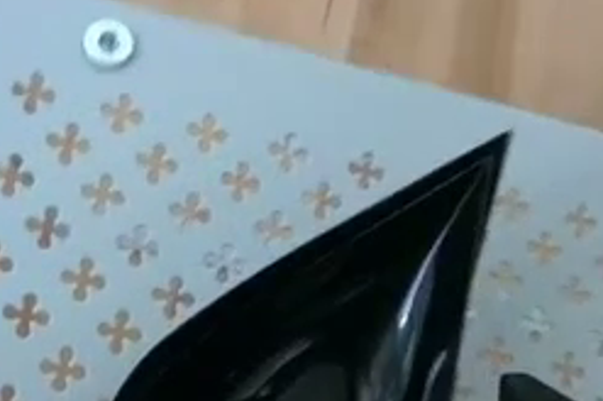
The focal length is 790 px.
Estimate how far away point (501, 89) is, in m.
0.349
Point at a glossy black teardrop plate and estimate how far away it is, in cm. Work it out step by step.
Pixel: (357, 304)
Opposite edges: (194, 315), (449, 400)
Size in pixels = √((449 - 194)² + (400 - 315)²) = 269 px
True size ≈ 4.5 cm
Depth = focal length · true size / size in pixels = 790 · 4.5 / 269 = 13.2 cm
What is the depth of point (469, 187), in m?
0.133
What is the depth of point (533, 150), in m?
0.169
